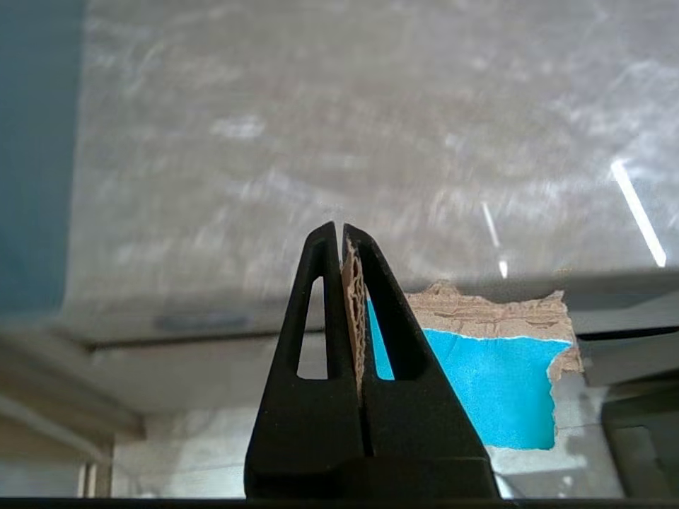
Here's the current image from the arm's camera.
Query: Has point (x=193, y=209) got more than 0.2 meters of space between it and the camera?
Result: yes
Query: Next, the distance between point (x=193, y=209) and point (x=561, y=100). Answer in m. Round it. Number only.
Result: 0.34
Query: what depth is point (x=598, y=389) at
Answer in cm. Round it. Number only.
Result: 126
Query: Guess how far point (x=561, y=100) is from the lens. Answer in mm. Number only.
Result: 435
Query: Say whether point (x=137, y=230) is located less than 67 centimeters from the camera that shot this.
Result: yes
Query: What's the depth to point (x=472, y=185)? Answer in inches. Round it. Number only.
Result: 15
